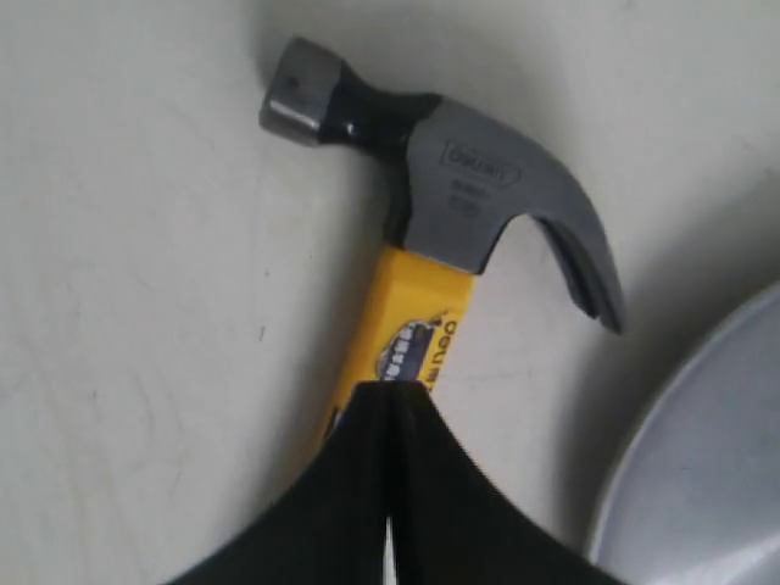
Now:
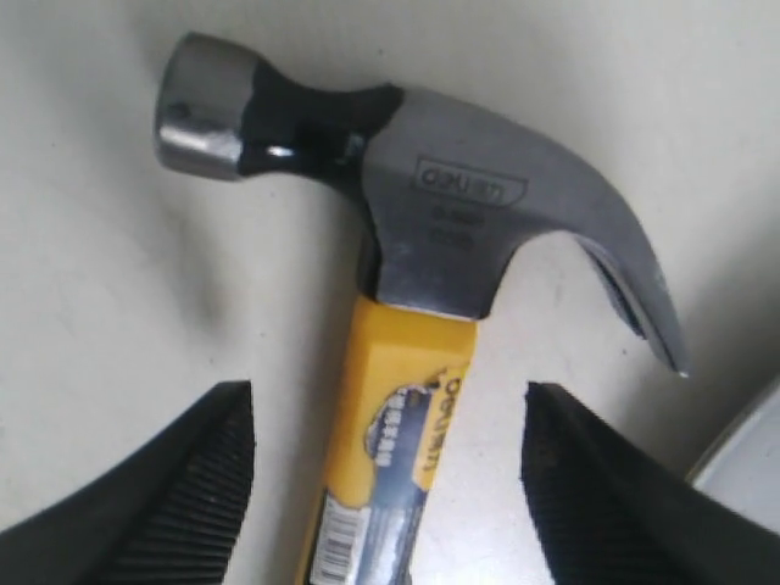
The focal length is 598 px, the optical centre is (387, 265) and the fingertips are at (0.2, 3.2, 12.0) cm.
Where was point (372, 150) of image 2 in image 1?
[416, 132]
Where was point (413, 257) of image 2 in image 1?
[435, 216]
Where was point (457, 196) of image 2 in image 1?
[471, 174]
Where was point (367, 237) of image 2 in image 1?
[398, 198]
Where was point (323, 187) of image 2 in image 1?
[371, 159]
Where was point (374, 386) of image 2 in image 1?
[390, 318]
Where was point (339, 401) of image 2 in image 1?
[359, 327]
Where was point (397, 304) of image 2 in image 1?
[418, 252]
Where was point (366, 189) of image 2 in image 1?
[408, 159]
